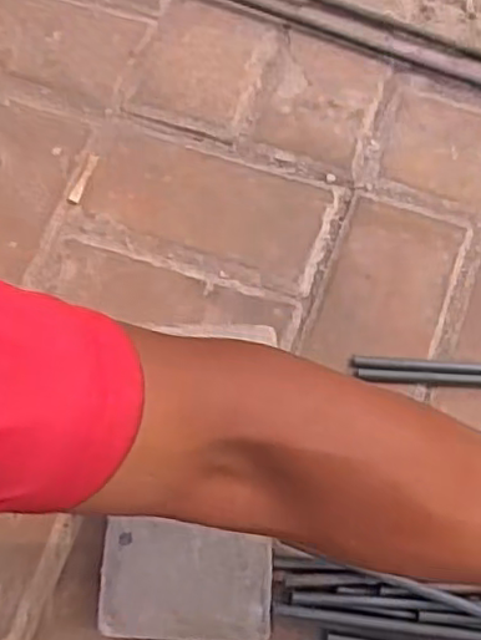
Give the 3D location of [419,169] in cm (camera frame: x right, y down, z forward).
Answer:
(14.7, -12.0, 63.3)

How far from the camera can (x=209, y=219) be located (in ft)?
2.082

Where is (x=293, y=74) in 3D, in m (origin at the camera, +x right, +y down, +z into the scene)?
(0.047, -0.208, 0.683)

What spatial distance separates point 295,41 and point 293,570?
0.453 metres

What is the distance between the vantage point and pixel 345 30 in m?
0.694

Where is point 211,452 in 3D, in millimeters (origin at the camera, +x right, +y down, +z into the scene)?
(-10, 47, 267)

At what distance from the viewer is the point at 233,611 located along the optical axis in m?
0.460

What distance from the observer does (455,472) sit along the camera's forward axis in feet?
0.934

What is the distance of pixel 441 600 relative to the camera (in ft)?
1.608

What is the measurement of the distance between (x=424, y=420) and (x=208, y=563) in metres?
0.232

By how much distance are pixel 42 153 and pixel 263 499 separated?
1.521 feet

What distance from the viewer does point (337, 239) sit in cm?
61.8

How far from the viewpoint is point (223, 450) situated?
0.269 metres

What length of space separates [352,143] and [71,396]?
47.1 centimetres

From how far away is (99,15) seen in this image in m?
0.726

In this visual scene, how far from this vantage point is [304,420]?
0.274 meters

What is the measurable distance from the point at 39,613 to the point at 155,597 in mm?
111
